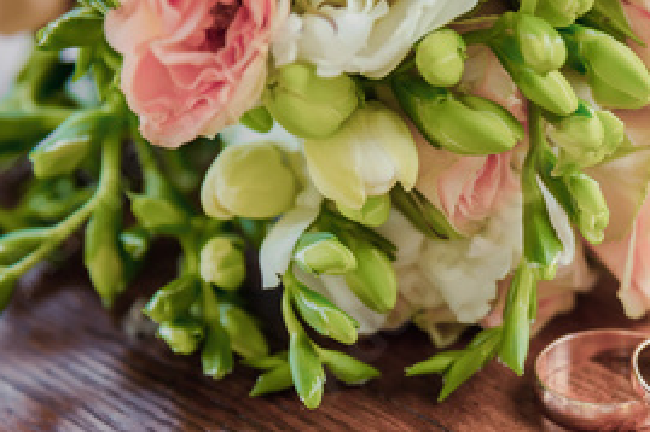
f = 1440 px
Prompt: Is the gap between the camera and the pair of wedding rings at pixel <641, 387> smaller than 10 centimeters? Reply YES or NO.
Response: NO.

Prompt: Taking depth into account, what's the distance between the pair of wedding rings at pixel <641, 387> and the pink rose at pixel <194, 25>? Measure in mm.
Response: 99 millimeters or so.

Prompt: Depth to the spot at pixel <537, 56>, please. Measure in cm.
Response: About 22.3 centimeters.

